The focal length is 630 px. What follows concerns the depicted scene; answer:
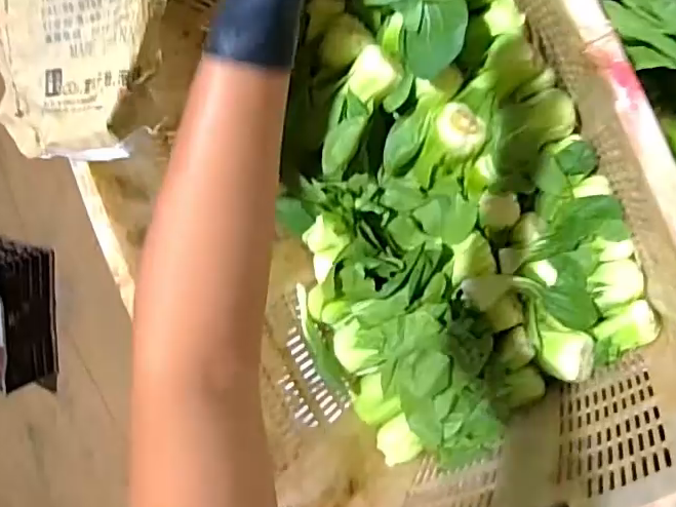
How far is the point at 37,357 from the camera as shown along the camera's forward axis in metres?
1.80

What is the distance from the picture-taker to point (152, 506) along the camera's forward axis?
0.842 ft

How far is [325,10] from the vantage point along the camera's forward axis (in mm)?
745

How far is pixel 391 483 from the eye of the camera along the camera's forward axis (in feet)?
2.40

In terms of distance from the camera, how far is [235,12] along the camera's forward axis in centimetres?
31.5

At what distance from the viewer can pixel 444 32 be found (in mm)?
666

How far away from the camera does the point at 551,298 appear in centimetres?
71.6

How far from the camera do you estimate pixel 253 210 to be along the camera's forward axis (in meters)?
0.33
